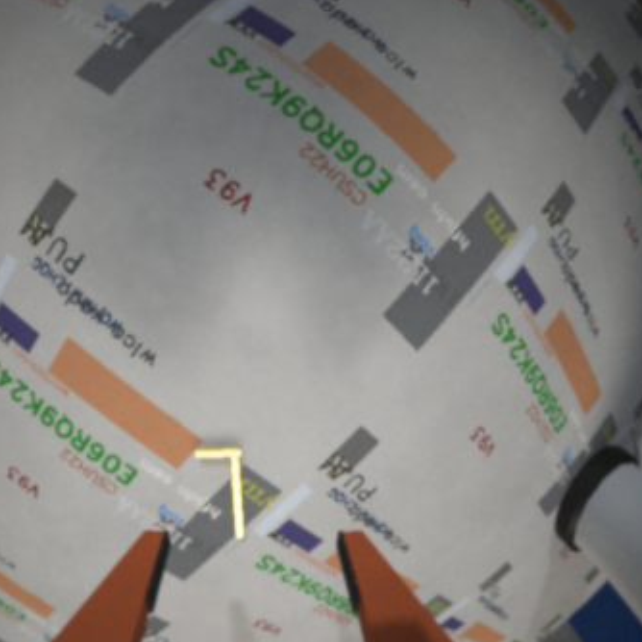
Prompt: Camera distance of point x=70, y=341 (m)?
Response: about 0.146 m

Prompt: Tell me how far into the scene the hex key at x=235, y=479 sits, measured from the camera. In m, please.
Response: about 0.167 m

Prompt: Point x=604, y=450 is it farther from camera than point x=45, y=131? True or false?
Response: true

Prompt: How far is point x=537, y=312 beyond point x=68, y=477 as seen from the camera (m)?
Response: about 0.041 m

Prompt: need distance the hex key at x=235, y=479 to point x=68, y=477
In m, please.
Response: about 0.091 m

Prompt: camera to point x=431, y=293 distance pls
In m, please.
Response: about 0.178 m

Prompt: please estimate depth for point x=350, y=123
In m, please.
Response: about 0.159 m

